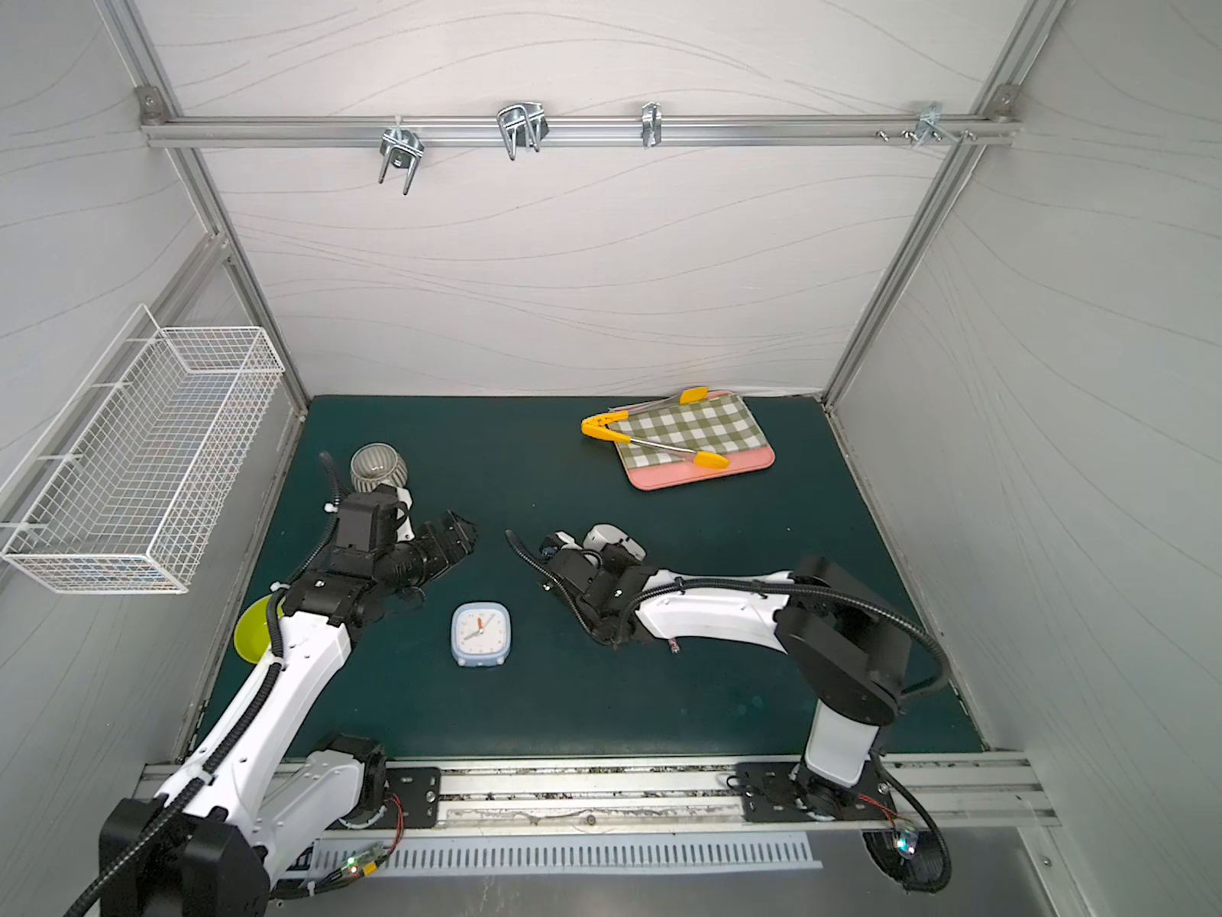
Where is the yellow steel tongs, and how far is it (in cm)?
(594, 426), 115.6 cm
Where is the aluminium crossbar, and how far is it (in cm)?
(533, 127), 75.8 cm
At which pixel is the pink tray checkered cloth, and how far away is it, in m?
(670, 442), 1.154 m
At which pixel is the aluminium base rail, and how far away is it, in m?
(951, 792), 0.772 m
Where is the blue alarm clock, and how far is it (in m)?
(482, 631), 0.866 m
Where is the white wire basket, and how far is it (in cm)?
(130, 481), 69.6 cm
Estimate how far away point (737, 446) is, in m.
1.143
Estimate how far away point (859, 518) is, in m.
1.065
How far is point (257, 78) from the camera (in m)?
0.792
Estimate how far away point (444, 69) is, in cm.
78.0
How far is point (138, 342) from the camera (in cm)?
74.8
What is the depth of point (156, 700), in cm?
78.6
